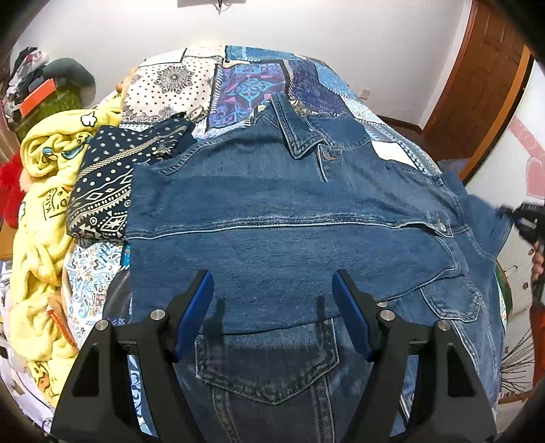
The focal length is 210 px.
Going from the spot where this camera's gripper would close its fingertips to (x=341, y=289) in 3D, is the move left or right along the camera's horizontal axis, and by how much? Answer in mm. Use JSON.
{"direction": "right", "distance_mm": 33}

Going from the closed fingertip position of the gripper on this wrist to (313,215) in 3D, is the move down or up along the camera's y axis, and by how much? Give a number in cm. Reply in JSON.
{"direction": "up", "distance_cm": 3.9}

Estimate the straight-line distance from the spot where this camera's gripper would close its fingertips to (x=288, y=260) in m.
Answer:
0.05

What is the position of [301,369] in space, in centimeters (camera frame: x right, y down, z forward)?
(2.1, 11.1, 12.5)

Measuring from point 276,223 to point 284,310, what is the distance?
8.4 centimetres

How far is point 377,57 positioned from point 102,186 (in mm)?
1869

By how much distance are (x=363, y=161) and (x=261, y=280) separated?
246mm

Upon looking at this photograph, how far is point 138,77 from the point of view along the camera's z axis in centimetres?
35.7

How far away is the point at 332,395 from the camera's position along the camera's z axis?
0.10 metres

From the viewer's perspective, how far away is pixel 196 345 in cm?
13.7

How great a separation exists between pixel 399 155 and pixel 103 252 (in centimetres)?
55.5

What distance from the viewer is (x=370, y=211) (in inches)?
9.14

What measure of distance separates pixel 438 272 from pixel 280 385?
0.674ft

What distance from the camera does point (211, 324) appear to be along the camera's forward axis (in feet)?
0.49

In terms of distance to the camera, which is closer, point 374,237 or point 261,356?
point 261,356

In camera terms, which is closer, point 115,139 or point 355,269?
point 355,269

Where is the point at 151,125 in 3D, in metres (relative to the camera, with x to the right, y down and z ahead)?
(-0.275, -0.213, 0.382)

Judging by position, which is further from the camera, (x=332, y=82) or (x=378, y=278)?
(x=332, y=82)

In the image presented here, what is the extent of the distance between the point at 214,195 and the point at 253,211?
51 mm

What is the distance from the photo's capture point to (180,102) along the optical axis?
41.9 centimetres

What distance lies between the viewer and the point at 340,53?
3.670 feet

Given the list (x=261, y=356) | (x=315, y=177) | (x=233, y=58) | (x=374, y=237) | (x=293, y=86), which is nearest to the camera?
(x=261, y=356)

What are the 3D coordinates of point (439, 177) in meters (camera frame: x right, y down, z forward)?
(0.331, -0.083, 0.313)

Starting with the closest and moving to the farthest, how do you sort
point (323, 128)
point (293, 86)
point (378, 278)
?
point (378, 278) → point (323, 128) → point (293, 86)

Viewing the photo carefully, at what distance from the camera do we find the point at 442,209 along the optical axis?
0.897 ft

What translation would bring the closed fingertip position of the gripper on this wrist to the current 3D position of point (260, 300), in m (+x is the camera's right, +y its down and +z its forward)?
(-0.010, 0.030, 0.028)

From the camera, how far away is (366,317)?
0.221ft
